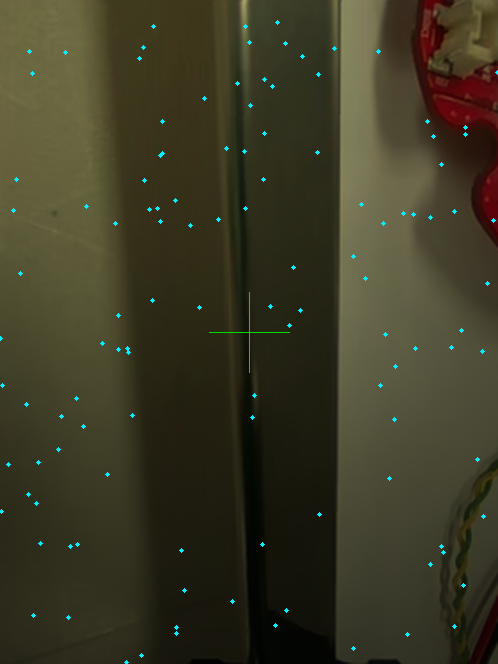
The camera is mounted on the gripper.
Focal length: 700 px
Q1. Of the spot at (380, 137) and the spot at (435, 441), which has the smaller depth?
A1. spot at (380, 137)

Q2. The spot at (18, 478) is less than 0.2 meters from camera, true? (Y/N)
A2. Y

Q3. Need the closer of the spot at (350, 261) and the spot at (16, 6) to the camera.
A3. spot at (16, 6)

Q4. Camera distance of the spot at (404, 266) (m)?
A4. 0.112

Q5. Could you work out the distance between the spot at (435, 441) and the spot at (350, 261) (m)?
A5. 0.039

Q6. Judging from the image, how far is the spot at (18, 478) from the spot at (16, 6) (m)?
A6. 0.061

